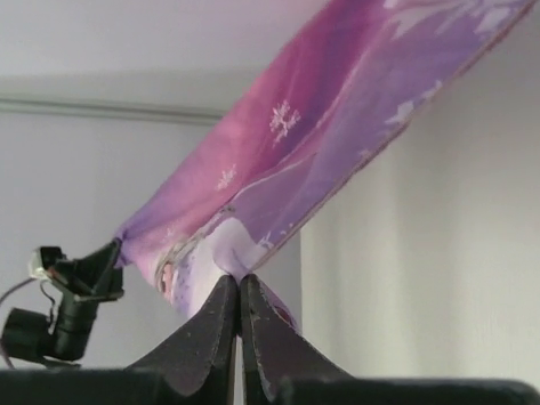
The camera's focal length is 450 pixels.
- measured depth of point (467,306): 544 mm.
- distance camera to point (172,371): 70 mm.
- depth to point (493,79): 521 mm.
